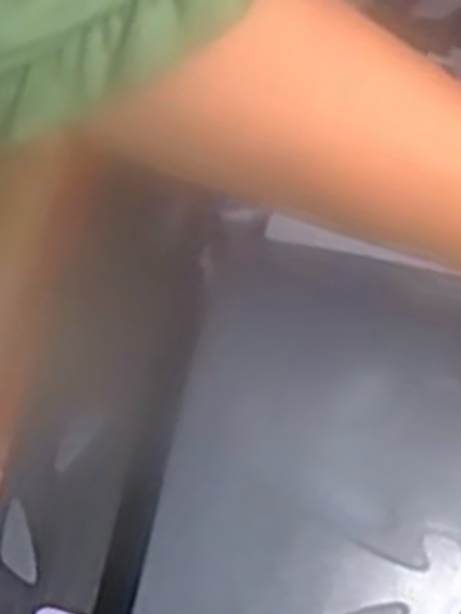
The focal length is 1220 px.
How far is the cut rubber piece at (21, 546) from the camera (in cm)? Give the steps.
Edge pixels: (13, 497), (27, 584)
Physical span ≈ 3.5 cm
Span in the image = √((27 − 13)² + (584 − 497)²) = 88 px
Depth = focal length × physical span ÷ span in the image = 1220 × 3.5 ÷ 88 = 48.5 cm
